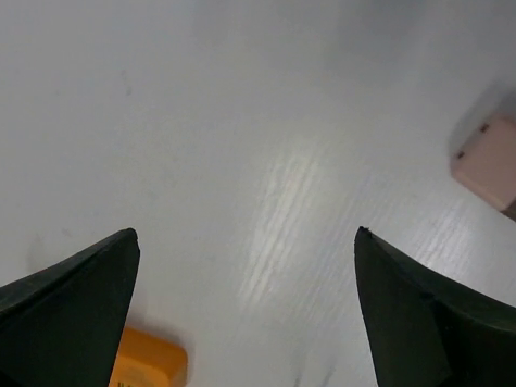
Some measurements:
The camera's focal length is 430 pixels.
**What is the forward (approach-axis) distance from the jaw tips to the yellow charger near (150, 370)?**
Around 0.025 m.

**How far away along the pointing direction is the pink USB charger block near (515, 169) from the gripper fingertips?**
Around 0.060 m.

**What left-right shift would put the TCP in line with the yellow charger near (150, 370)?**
Left: 0.083 m.

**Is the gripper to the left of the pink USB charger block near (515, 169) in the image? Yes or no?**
Yes.

